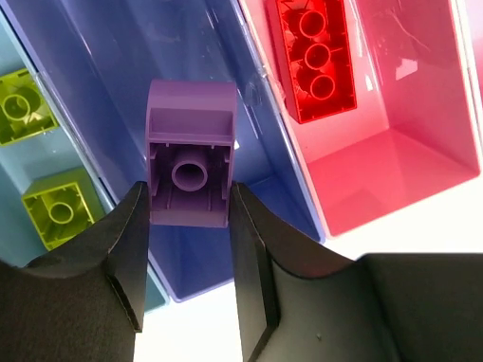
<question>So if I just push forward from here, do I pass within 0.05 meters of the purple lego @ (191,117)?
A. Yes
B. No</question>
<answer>A. Yes</answer>
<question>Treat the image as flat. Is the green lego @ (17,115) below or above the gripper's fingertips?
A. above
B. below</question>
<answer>A. above</answer>
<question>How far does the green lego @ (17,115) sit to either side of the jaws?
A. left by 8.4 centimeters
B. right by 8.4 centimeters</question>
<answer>A. left by 8.4 centimeters</answer>
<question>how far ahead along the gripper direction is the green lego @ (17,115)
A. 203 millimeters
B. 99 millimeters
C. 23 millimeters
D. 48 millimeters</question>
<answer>D. 48 millimeters</answer>
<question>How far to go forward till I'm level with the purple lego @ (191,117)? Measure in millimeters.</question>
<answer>9 millimeters.</answer>
